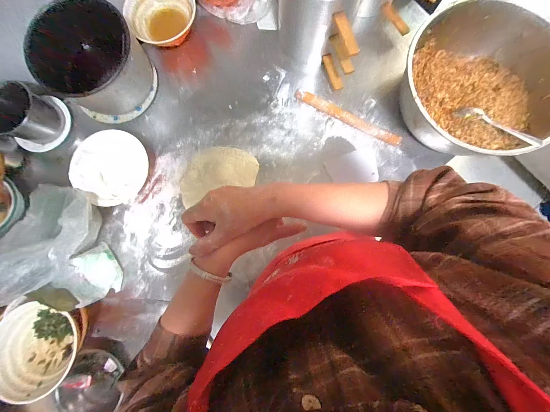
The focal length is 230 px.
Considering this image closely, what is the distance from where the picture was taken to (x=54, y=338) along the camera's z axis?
20.89 inches

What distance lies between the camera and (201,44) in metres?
0.671

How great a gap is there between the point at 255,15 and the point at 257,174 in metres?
0.455

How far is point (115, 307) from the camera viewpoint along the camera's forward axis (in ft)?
1.973

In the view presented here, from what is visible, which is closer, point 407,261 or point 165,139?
point 407,261

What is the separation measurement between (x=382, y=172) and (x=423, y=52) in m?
0.308

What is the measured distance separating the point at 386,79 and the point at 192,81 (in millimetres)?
545

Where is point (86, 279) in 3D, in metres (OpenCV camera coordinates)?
(-0.432, 0.168, 0.536)

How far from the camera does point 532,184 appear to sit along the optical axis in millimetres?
1271

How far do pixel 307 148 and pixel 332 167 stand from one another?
0.281 ft

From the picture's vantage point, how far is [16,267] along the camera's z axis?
0.422 meters

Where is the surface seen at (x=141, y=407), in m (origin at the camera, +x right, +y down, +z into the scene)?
(-0.142, 0.215, 0.250)

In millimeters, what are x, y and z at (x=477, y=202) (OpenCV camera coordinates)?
(189, -3, 218)

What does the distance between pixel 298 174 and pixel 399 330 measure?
0.493 m

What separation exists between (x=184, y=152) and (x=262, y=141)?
213 millimetres

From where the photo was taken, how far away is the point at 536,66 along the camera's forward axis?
0.541 meters

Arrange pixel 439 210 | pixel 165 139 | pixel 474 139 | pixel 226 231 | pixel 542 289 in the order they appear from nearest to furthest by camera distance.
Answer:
pixel 542 289
pixel 439 210
pixel 226 231
pixel 474 139
pixel 165 139

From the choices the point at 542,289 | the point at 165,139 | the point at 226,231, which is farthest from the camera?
the point at 165,139

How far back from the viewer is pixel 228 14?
0.643 metres

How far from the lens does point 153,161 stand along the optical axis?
63.5cm

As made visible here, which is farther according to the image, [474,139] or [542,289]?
[474,139]

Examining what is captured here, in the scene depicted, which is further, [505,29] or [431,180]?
[505,29]

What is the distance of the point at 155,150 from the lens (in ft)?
2.103
